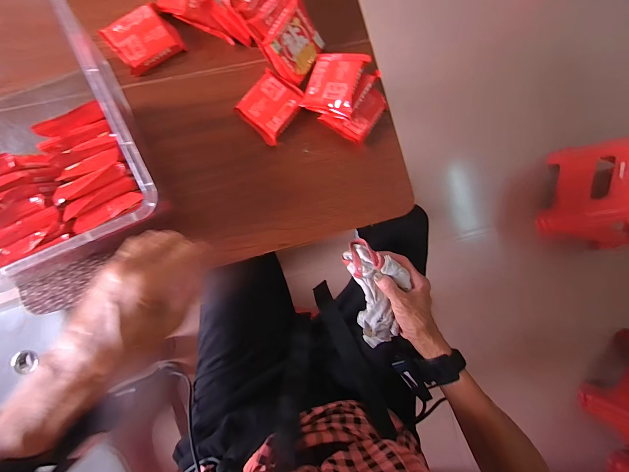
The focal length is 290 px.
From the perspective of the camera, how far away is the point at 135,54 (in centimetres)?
40.9

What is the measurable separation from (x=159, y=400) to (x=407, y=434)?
2.069 feet

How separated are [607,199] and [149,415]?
1489 millimetres

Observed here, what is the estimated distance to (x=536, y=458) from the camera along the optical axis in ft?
1.143

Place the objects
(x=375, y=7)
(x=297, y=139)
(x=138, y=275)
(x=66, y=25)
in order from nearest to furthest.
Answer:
1. (x=138, y=275)
2. (x=66, y=25)
3. (x=297, y=139)
4. (x=375, y=7)

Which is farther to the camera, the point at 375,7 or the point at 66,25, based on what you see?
the point at 375,7

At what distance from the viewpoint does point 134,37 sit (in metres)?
0.409

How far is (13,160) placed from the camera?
324 millimetres

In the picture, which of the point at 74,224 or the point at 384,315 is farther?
the point at 384,315

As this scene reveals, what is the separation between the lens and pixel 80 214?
13.00 inches

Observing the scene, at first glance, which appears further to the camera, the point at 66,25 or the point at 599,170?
the point at 599,170

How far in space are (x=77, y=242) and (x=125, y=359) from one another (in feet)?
0.451

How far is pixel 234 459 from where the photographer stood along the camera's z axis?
35.8 cm

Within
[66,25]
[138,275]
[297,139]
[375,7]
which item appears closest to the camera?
[138,275]

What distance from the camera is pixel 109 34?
0.407 metres

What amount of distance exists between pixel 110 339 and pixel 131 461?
64.2cm

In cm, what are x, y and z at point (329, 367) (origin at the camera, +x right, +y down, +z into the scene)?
(2.3, 20.3, 45.0)

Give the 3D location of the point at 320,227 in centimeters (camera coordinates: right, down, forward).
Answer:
(1.1, -1.5, 48.5)

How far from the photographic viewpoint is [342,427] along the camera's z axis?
359mm

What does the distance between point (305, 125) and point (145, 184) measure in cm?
25.5

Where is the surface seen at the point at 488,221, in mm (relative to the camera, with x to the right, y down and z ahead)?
(1315, -108, 2200)

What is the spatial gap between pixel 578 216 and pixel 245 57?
1299 mm

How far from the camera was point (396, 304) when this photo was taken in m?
0.413
